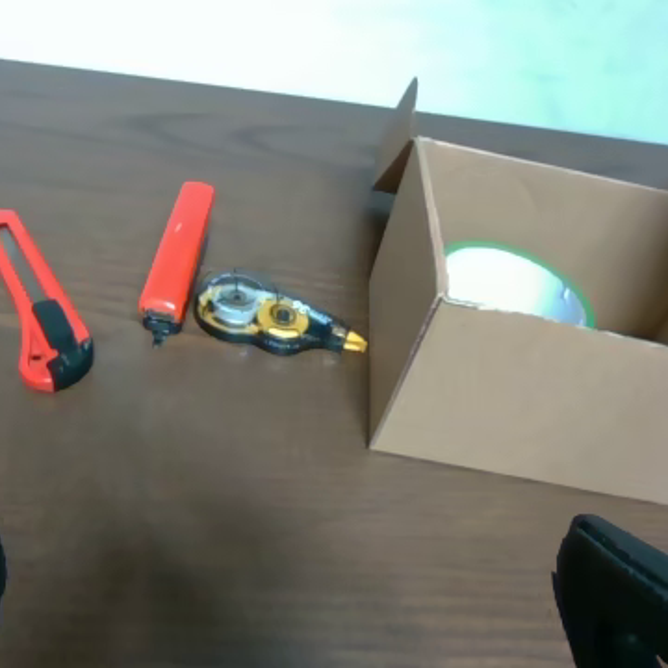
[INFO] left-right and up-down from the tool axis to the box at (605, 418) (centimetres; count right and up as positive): 14.3, -7.4
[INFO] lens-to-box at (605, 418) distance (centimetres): 25.8
